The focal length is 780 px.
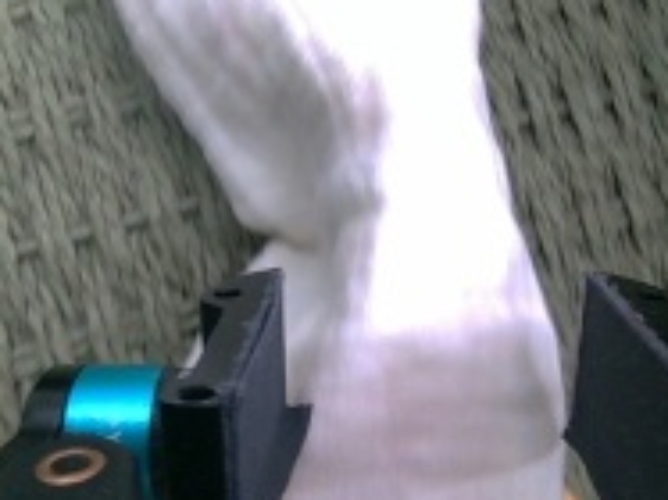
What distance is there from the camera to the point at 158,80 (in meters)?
0.148

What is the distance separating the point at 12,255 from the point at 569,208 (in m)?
0.112

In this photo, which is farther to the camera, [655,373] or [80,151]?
[80,151]

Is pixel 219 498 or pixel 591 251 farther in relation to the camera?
pixel 591 251

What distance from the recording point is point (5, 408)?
0.145 m

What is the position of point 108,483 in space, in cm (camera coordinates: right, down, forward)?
(-2.0, 2.0, 6.7)

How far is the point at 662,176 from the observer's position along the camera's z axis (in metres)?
0.164

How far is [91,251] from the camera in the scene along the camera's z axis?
0.153 m

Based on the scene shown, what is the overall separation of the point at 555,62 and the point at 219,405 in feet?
0.401

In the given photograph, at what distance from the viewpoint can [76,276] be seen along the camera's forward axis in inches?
5.93

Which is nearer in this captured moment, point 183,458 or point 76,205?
point 183,458

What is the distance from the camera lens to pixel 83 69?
0.157 metres

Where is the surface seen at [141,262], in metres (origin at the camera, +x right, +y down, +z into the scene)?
(-0.037, 0.003, 0.152)

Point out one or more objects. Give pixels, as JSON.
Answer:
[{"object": "white cloth", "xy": [387, 191]}]

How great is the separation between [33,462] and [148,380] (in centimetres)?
1.5

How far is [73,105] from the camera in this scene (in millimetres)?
157

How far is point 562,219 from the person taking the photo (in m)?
0.161
